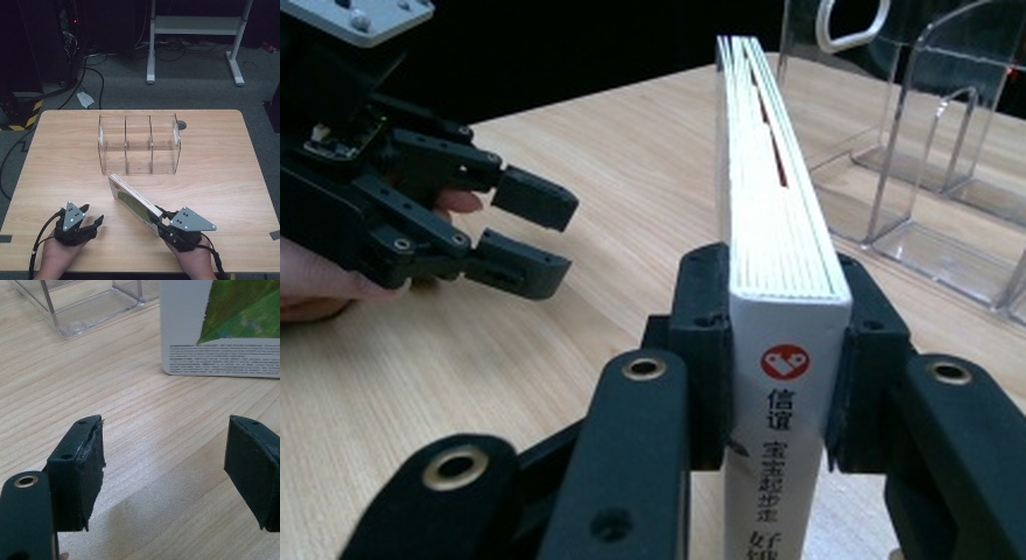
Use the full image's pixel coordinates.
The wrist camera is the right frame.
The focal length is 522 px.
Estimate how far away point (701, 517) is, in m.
0.18
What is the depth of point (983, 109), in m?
0.34
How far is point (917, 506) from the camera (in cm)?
7.0
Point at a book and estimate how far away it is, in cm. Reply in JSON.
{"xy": [781, 238], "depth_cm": 8.8}
